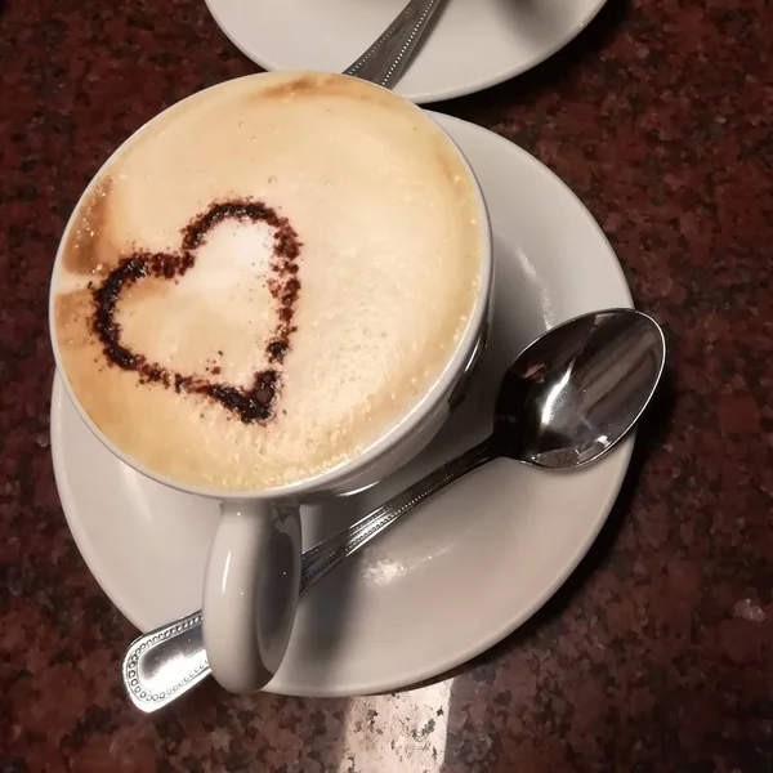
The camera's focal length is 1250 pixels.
Q: closer to camera: the white saucer at (433, 548) or the white coffee cup at (272, 513)?
A: The white coffee cup.
Q: What is the Euclidean distance between the white coffee cup at (272, 513) and the cup rim at (384, 438) in inches?
A: 1.1 inches.
Q: From the viewpoint of this shot, is the cup rim at (384, 438) under 5 inches away? (yes/no)
A: No.
Q: What depth would a depth sensor at the camera report for the metal teaspoon at (528, 429) in inches?
A: 11.5 inches.
Q: How far does the metal teaspoon at (528, 429) sit from the white saucer at (433, 548) in inches?
A: 1.4 inches.
Q: Estimate the distance from the camera to the spot at pixel (43, 137). Give it in inches.
A: 14.1 inches.
